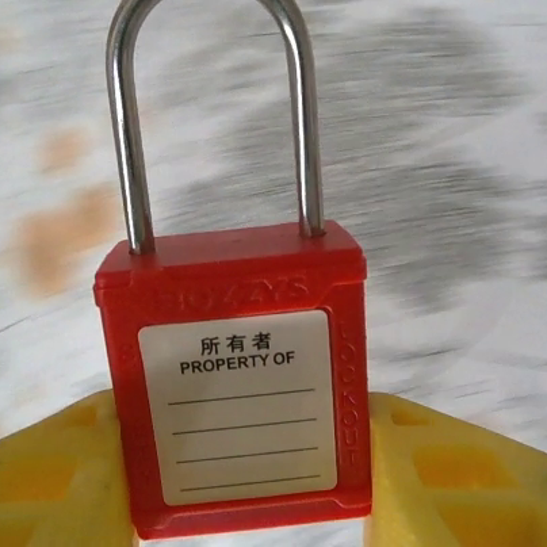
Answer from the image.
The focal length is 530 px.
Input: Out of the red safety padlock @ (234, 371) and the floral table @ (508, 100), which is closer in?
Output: the red safety padlock
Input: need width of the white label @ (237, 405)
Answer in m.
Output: 0.028 m
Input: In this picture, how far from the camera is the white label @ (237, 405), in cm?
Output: 8.0 cm
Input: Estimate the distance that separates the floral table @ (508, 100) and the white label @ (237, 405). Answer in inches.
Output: 5.7 in
